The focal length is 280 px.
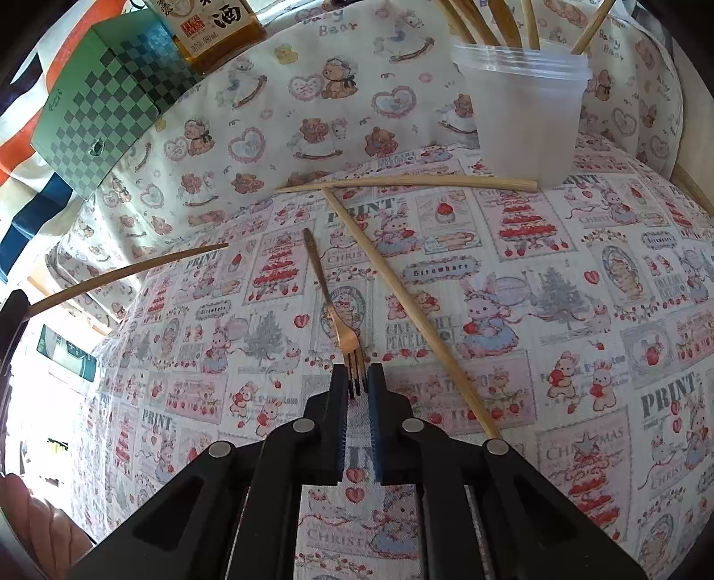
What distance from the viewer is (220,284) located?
0.710 feet

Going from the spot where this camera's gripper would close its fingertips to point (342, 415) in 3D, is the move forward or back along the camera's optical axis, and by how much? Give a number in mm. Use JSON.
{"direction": "back", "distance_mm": 41}

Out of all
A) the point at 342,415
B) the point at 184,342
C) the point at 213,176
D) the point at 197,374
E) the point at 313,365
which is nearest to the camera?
the point at 342,415

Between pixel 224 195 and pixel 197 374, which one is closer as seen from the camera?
pixel 197 374

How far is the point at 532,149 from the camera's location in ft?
0.437

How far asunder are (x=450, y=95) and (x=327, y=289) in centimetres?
18.7

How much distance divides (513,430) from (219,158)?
29.4 centimetres

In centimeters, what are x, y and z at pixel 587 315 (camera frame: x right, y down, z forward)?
(11.9, 0.7, 10.4)

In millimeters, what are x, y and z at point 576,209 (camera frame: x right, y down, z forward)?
(149, -62, 134)

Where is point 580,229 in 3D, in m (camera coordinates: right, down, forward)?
(0.143, -0.046, 0.127)

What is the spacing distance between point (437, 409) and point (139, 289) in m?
0.489

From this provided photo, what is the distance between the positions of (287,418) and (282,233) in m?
0.148

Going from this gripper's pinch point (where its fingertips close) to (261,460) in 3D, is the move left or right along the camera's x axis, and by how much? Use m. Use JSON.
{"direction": "left", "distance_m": 0.027}

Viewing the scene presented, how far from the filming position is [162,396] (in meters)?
0.177

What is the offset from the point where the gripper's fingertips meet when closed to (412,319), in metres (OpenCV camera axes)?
(0.028, -0.027, 0.012)

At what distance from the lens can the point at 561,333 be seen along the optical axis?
10.7 centimetres

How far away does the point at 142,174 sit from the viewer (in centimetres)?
19.9

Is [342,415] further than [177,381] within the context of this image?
No

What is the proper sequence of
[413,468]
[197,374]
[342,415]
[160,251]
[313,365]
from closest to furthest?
[413,468] < [342,415] < [313,365] < [197,374] < [160,251]

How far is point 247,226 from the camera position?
24.9 cm

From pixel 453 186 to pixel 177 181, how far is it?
10.18 inches

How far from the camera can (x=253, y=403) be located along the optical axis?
0.480 ft

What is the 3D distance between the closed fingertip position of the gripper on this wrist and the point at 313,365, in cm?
3.1

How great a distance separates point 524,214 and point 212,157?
0.261m

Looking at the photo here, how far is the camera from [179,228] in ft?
0.885

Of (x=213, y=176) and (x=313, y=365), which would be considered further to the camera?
(x=213, y=176)

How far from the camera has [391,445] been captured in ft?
0.240
